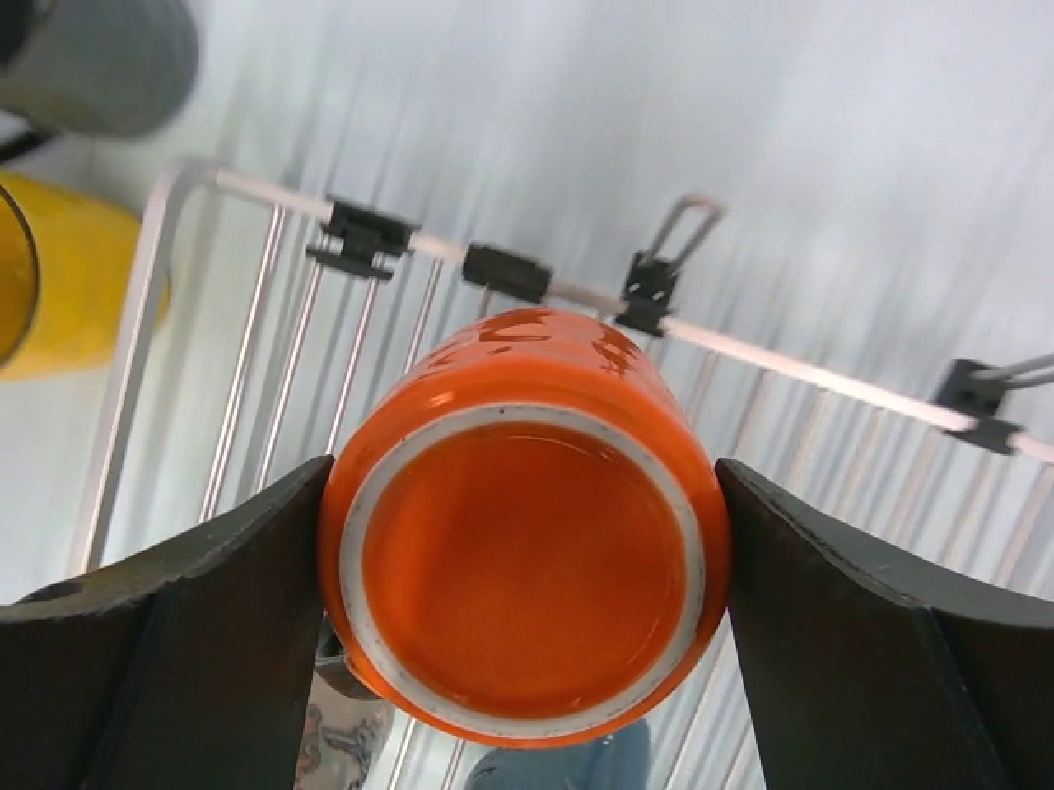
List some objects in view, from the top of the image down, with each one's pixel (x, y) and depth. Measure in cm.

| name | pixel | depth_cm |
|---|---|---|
| gray cup | [114, 68] | 25.1 |
| yellow mug | [66, 257] | 24.4 |
| metal wire dish rack | [345, 298] | 31.0 |

